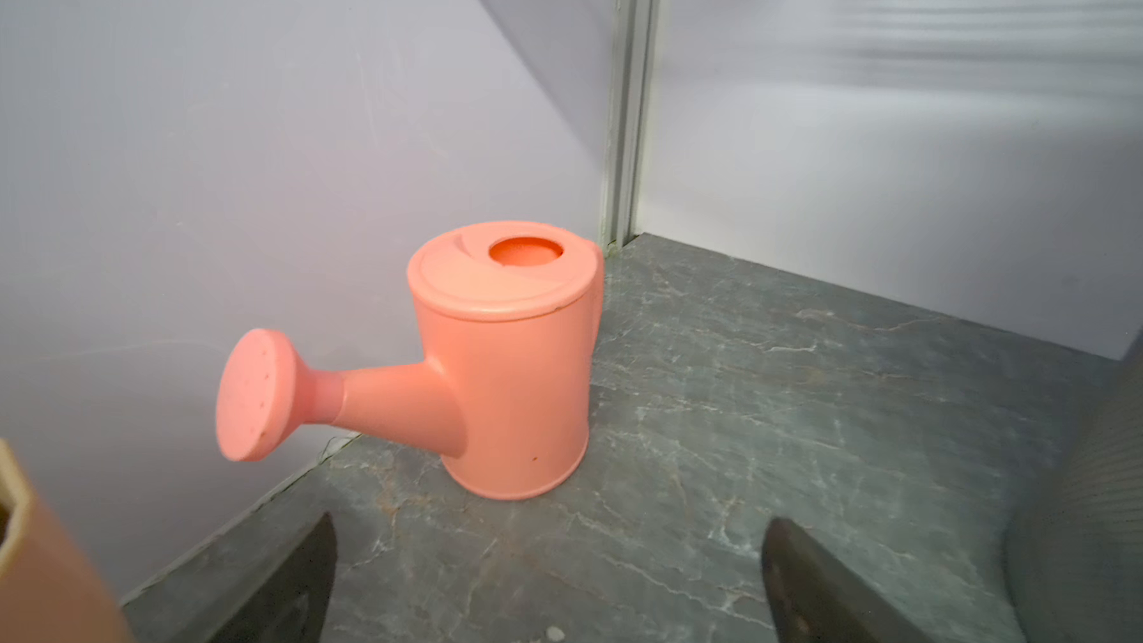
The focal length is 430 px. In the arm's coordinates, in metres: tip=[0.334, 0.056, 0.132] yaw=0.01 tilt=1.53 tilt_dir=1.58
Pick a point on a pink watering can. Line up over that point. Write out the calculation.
Pink watering can: at (509, 376)
Where the gripper would land: below the picture
Gap right in the picture ≈ -0.011 m
Gap up in the picture ≈ 0.101 m
Picture right, in the arm's axes = (cos(yaw), sin(yaw)) = (cos(0.01), sin(0.01)) = (1.000, 0.010)
Picture up, in the arm's axes = (-sin(yaw), cos(yaw)) = (-0.010, 1.000)
Move = gap right × picture right + gap up × picture up = -0.011 × (1.000, 0.010) + 0.101 × (-0.010, 1.000) = (-0.012, 0.101) m
New position = tip + move = (0.334, 0.056) + (-0.012, 0.101) = (0.322, 0.157) m
Distance to move = √((-0.012)² + 0.101²) = 0.102 m
Lined up to begin with (within 0.02 m)? 0.102 ≥ 0.02, so no
